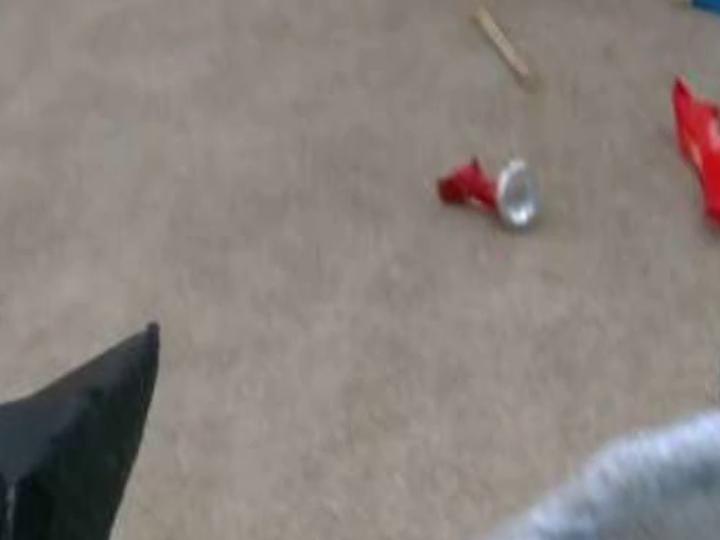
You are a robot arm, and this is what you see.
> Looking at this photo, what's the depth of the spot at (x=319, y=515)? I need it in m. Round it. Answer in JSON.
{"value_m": 0.57}
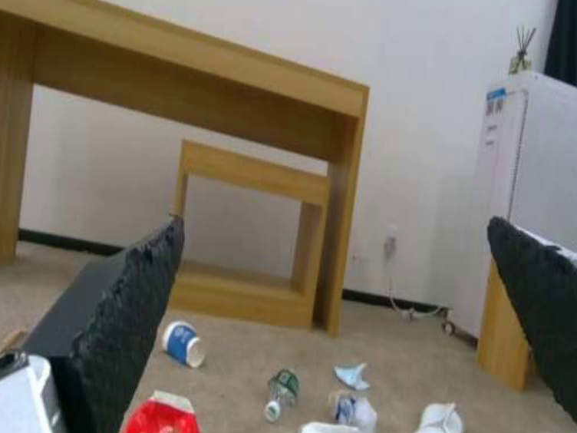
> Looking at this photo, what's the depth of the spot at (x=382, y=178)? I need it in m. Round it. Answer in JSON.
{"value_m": 2.26}
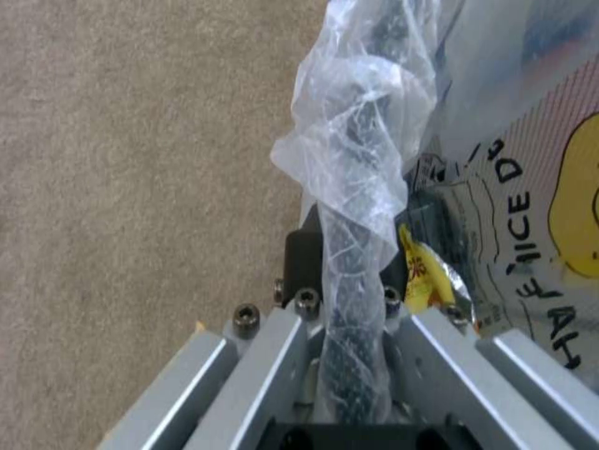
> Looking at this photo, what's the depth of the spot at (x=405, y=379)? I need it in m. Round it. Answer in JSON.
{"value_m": 0.09}
